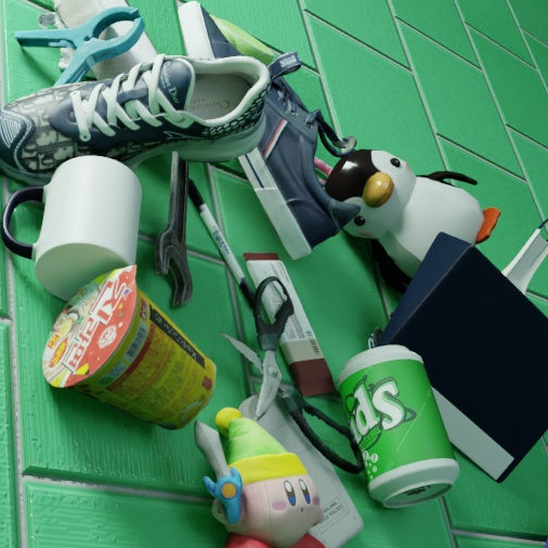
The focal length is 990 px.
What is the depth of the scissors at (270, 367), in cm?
92.5
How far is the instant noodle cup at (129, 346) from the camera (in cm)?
77.7
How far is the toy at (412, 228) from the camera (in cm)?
116.9
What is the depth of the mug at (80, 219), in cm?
81.8
